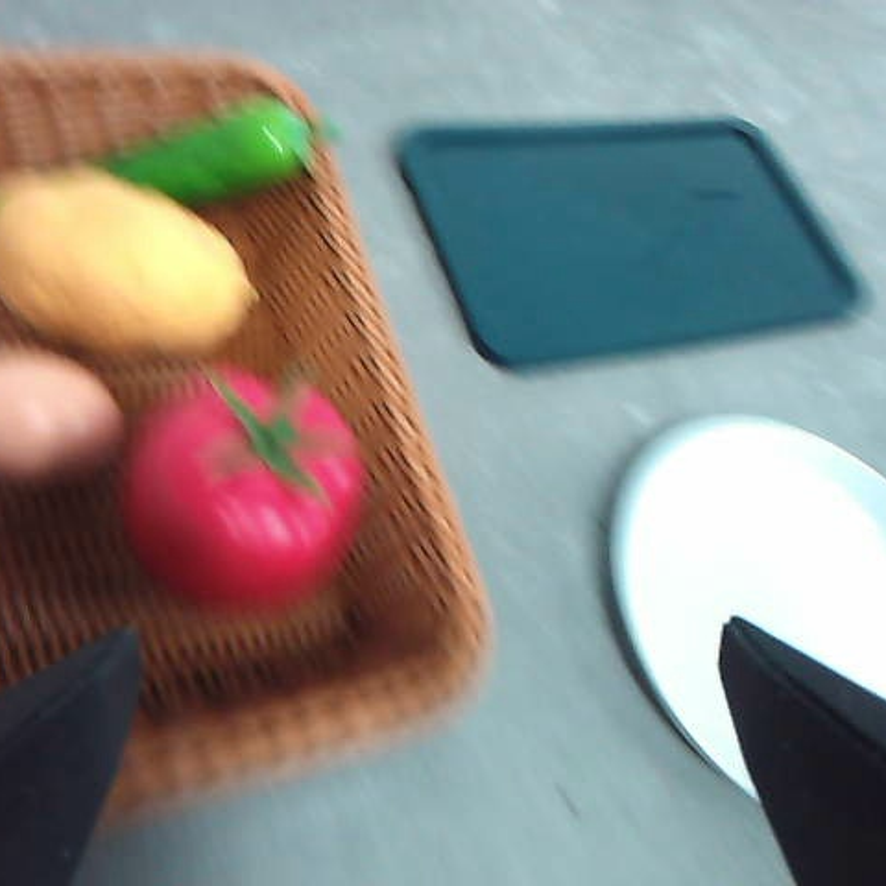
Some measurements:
the green pepper at (x=207, y=155) sideways correction: 96 mm left
gap fingertips the basket at (x=419, y=556): 176 mm
TCP correction for the yellow-orange fruit at (x=115, y=259): 117 mm left; 26 mm up
the tomato at (x=244, y=488) L/R of the gripper: Left
jaw tips to the yellow-orange fruit at (x=115, y=259) forward along the tool axis: 208 mm
the green pepper at (x=207, y=155) depth estimate: 353 mm
